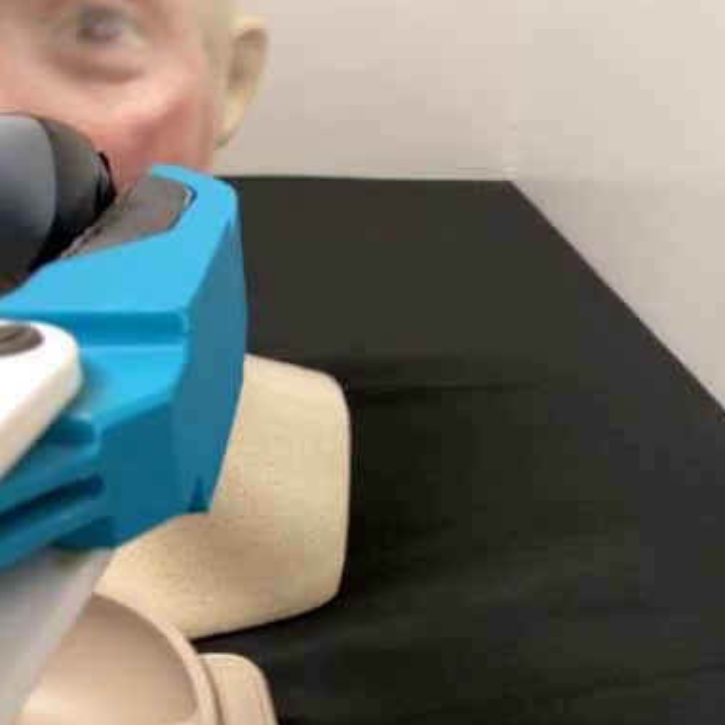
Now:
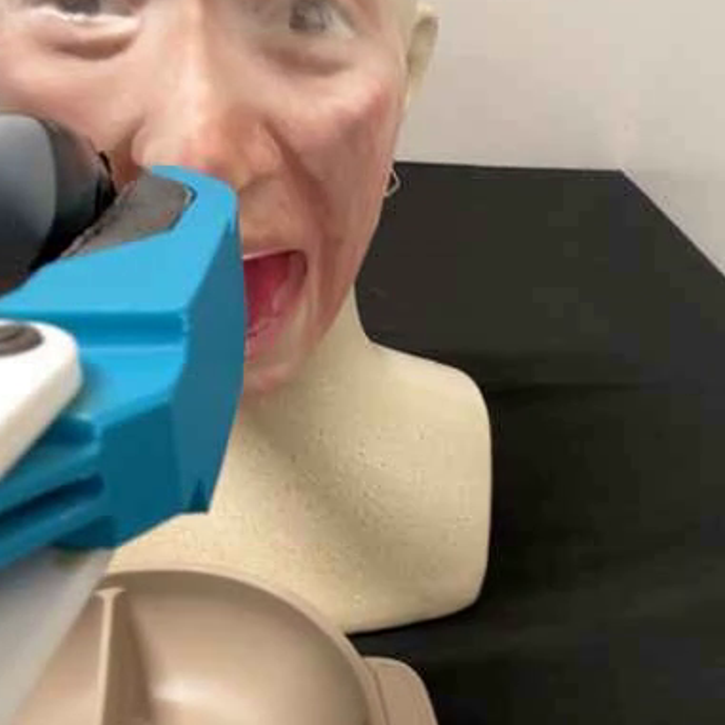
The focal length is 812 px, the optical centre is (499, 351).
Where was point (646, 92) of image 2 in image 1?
[528, 103]
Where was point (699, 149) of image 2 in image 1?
[575, 157]
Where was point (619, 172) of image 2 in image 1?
[507, 181]
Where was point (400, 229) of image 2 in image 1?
[284, 239]
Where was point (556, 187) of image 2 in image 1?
[445, 196]
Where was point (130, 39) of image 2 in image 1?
out of view
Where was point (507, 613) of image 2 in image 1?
[363, 607]
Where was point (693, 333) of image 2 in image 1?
[567, 333]
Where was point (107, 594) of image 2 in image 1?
out of view
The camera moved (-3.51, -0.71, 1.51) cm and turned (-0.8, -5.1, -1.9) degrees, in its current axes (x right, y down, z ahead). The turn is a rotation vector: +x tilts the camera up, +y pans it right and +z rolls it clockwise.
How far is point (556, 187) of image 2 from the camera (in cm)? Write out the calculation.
In image 1: (445, 196)
Lens distortion: small
Corrected for the turn = (445, 196) rotated by (0.8, 5.1, 1.9) degrees = (523, 184)
Parallax in x = 523 − 556 = -33 px
Pixels from centre = 523 − 499 = 24 px
Depth = (focal length × move right − pixels from centre × move ahead) / parallax = (812 × (-3.51) − 24 × 1.51) / (-33) = (-2850.12 − 36.24) / (-33) = -2886.36 / (-33) = 87.5 cm
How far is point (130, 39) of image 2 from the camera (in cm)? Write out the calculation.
In image 1: out of view, so can't triangulate
Estimated depth ≈ 19.8 cm
